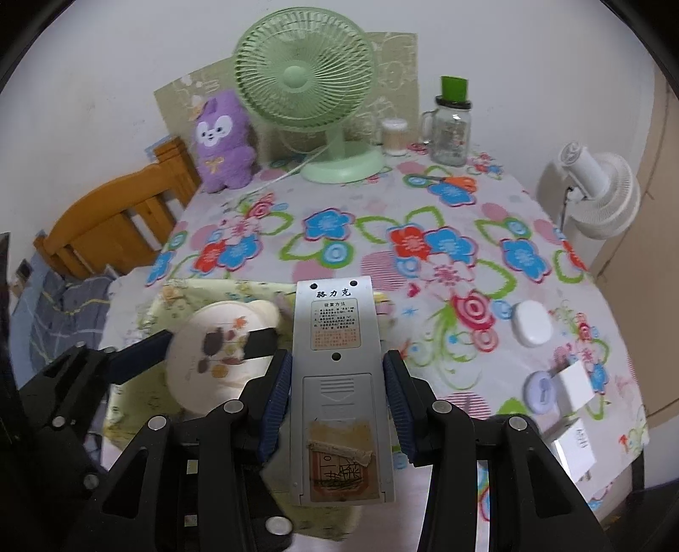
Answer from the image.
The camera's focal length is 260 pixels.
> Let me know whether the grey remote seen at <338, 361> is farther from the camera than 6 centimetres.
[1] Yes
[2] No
1
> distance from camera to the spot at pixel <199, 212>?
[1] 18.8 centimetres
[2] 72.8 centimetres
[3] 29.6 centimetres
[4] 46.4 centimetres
4
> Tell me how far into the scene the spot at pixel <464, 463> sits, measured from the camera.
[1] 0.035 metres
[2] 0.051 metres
2
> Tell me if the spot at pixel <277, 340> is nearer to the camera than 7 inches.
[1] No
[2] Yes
2
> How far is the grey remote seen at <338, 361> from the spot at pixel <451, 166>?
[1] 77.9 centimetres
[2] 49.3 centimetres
2
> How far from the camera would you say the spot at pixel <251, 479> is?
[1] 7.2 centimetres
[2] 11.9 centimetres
1
